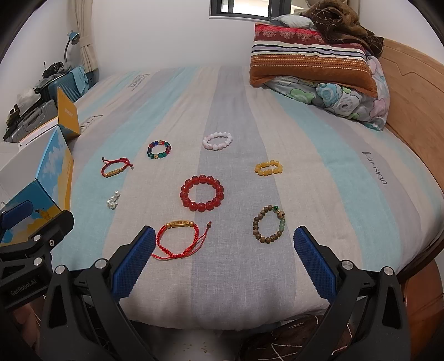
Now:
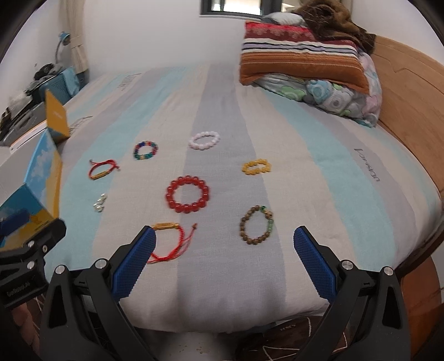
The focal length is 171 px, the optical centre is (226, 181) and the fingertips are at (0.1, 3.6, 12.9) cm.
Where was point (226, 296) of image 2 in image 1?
[238, 293]
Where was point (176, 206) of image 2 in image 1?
[190, 205]
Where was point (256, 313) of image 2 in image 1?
[267, 311]
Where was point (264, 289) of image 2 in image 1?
[275, 287]
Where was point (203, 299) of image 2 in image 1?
[215, 296]
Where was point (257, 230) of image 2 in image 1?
[269, 229]
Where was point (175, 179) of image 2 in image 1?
[190, 178]
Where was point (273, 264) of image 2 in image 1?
[284, 263]
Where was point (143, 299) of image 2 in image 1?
[156, 295]
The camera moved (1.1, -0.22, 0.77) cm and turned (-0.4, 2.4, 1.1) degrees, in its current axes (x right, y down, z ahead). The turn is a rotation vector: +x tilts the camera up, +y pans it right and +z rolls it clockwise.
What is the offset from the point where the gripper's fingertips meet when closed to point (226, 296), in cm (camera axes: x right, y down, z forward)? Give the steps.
Same point in image 1: (238, 293)
Lens distortion: too large to triangulate
Depth by eye ≈ 18.1 cm
Right of the camera ≈ 0.1 cm
Down from the camera ≈ 14.6 cm
Offset = (right, down, depth) - fingertips = (0.1, 14.6, 18.1) - (0.1, 3.6, 12.9) = (0.0, 11.0, 5.2) cm
Would closing now pinch that exact spot? no
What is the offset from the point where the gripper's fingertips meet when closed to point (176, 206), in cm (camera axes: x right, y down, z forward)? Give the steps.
Same point in image 1: (190, 205)
Lens distortion: small
With the camera's turn undone = (190, 205) rotated by (0.4, -2.4, -1.1) degrees = (183, 205)
Parallax in x = 183 - 176 = 7 px, too small to triangulate
Depth by eye ≈ 26.1 cm
Right of the camera ≈ -8.0 cm
Down from the camera ≈ 4.0 cm
Offset = (right, down, depth) - fingertips = (-8.0, 4.0, 26.1) - (0.1, 3.6, 12.9) = (-8.1, 0.4, 13.2) cm
Would closing now pinch that exact spot? no
